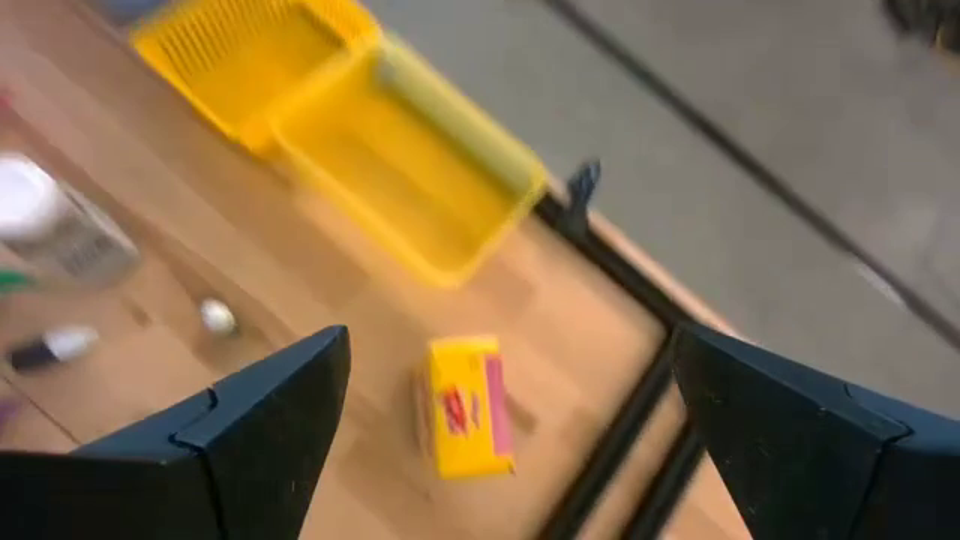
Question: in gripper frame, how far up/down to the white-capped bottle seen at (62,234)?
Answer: down 27 mm

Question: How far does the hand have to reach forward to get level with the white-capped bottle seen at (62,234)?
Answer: about 178 mm

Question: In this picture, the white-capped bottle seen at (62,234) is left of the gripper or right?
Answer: left

